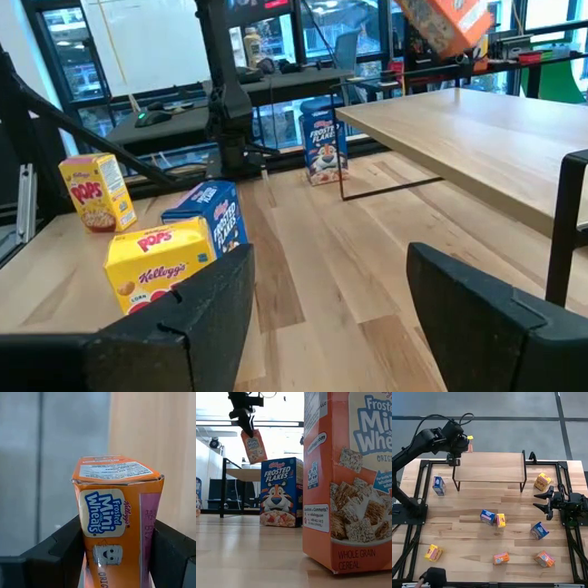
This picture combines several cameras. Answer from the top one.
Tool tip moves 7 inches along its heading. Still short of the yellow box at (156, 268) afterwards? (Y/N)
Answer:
N
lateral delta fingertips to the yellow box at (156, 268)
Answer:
0.115 metres to the left or so.
